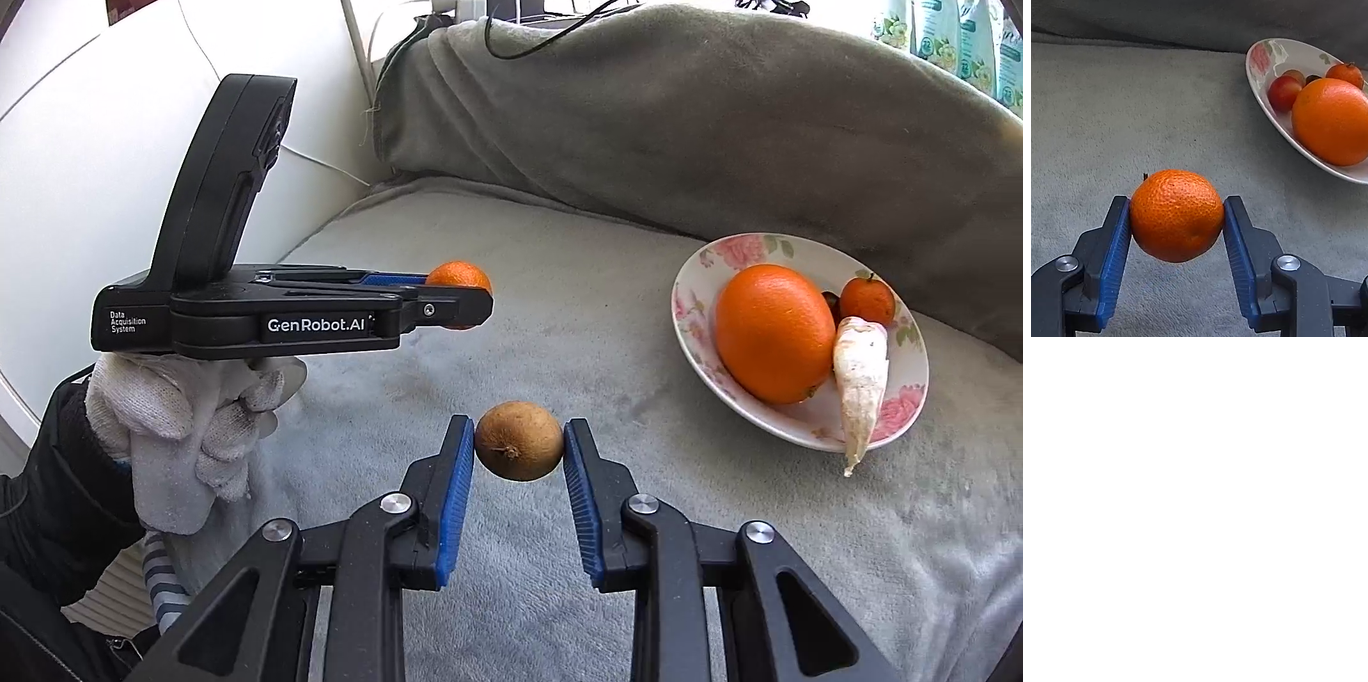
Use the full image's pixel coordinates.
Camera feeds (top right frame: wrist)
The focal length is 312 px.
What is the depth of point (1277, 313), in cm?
6.4
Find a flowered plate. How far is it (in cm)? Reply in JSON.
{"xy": [1260, 63], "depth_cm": 26.9}
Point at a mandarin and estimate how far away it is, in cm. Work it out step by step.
Pixel: (1177, 215)
Opposite edges: (1129, 216), (1224, 216)
Apparent size = 1224 - 1129 = 95 px
Physical size ≈ 3.4 cm
Depth = focal length × physical size / apparent size = 312 × 3.4 / 95 = 11.2 cm
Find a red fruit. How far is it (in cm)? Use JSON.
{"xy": [1283, 94], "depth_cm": 24.9}
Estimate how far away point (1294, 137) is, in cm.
23.1
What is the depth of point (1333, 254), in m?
0.182
